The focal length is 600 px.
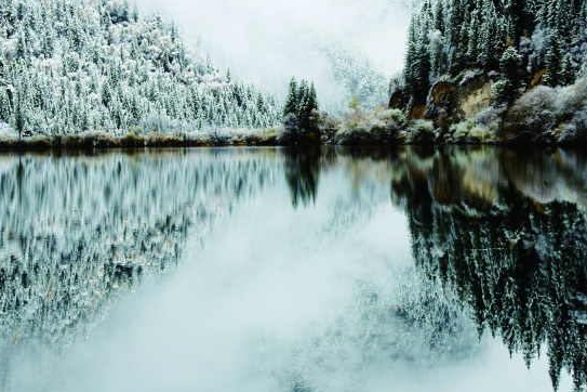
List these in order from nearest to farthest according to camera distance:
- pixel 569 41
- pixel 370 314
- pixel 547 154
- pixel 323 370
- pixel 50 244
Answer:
1. pixel 323 370
2. pixel 370 314
3. pixel 50 244
4. pixel 547 154
5. pixel 569 41

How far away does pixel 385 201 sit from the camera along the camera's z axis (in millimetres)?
20899

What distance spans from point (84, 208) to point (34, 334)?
1290 cm

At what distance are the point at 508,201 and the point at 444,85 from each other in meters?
57.9

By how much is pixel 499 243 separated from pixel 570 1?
5928cm

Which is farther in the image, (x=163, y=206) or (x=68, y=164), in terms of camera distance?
(x=68, y=164)

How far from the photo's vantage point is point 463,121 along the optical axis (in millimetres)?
68695

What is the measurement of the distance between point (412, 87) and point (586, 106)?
29.6 meters

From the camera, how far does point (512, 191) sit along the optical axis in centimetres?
2085

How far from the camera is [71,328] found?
8.84 meters

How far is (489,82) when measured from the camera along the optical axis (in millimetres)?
67094

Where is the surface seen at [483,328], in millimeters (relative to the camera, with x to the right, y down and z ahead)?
(2558, 1761, 8229)

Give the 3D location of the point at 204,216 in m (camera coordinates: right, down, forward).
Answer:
(-2.95, 0.63, 19.91)

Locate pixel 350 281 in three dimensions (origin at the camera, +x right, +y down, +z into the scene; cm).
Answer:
(109, 158, 1148)

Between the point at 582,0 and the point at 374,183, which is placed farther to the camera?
the point at 582,0

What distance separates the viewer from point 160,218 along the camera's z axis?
19.0 m

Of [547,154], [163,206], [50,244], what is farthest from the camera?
[547,154]

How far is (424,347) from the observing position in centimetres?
794

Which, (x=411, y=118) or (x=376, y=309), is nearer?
(x=376, y=309)

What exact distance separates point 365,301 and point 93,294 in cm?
468

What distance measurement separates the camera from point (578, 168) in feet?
96.4

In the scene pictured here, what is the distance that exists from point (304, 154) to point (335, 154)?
16.3ft

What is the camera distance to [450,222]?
1562cm
